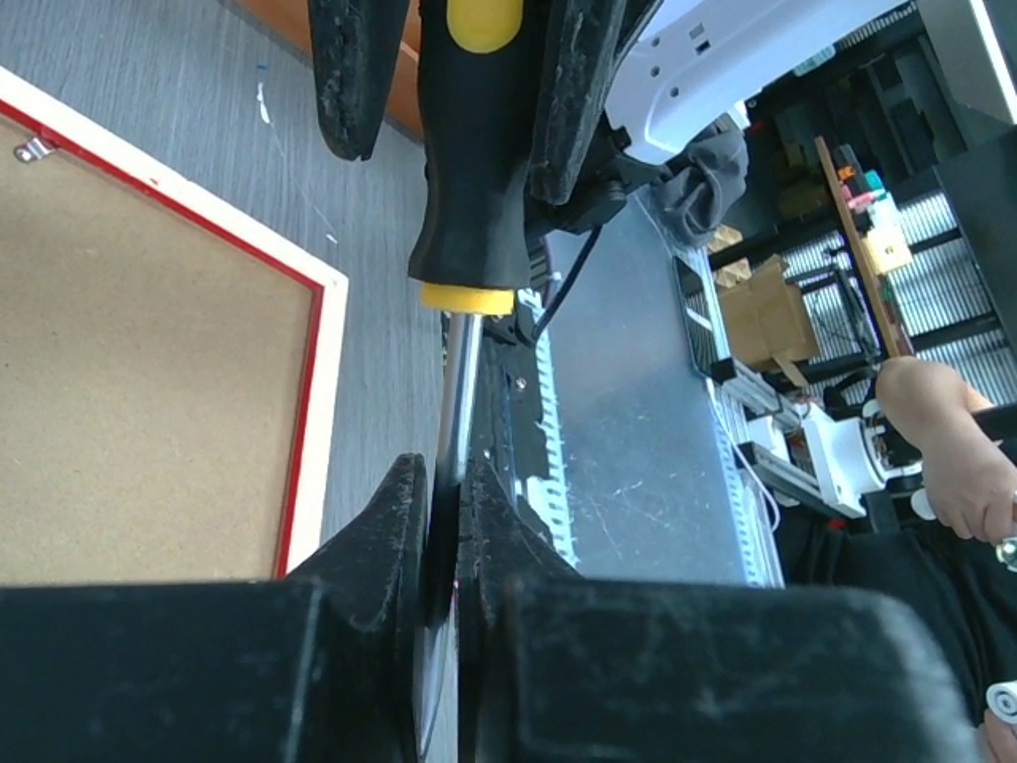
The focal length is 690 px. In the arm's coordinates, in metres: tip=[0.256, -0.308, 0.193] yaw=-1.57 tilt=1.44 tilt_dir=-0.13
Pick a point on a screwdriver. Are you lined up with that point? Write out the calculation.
Screwdriver: pixel (483, 35)
Spot straight below the gripper: (120, 590)
Offset right in the image ≈ -0.047 m, ignoring height (the point only appears right of the landing spot because of the viewpoint)
Offset up in the image ≈ 0.040 m
Image right, in the arm's axes = (cos(yaw), sin(yaw)) = (cos(-1.57), sin(-1.57)) = (0.001, -1.000)
Image up, in the arm's axes = (-sin(yaw), cos(yaw)) = (1.000, 0.001)
Move = offset right × image right + offset up × image up = -0.047 × (0.001, -1.000) + 0.040 × (1.000, 0.001) = (0.040, 0.047) m
New position = tip + move = (0.256, -0.308) + (0.040, 0.047) = (0.296, -0.261) m
Length of the move = √(0.040² + 0.047²) = 0.062 m
Lined up (within 0.02 m)? 0.062 ≥ 0.02, so no
